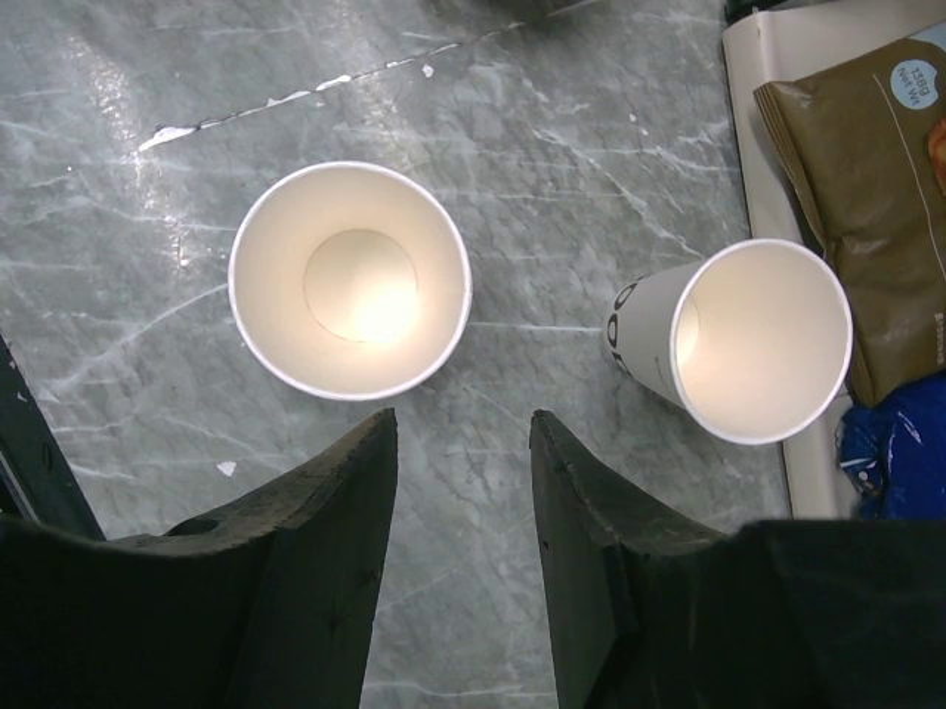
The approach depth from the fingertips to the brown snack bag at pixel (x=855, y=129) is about 201 mm.
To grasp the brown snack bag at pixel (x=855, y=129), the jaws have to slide right.
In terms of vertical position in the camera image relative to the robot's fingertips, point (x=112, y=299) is further up.
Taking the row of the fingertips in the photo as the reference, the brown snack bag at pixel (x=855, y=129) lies above it.
